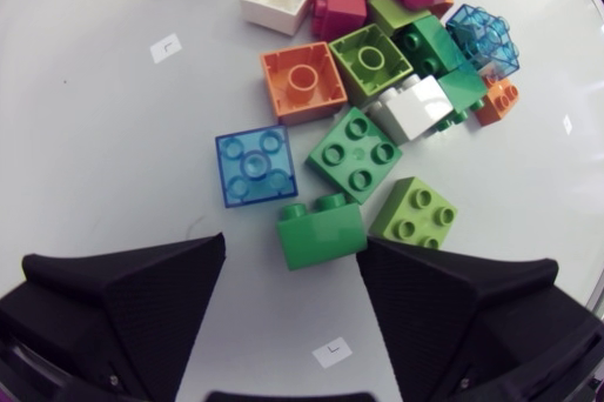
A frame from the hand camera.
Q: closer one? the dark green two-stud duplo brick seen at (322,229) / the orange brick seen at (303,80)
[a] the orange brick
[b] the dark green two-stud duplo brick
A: [b] the dark green two-stud duplo brick
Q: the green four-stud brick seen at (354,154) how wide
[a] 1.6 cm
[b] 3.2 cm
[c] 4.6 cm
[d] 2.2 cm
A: [b] 3.2 cm
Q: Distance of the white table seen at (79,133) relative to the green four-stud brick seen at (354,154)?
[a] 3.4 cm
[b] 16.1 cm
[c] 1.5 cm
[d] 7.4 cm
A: [b] 16.1 cm
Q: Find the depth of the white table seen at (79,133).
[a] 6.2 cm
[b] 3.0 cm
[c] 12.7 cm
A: [c] 12.7 cm
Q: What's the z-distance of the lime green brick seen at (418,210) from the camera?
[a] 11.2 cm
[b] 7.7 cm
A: [a] 11.2 cm
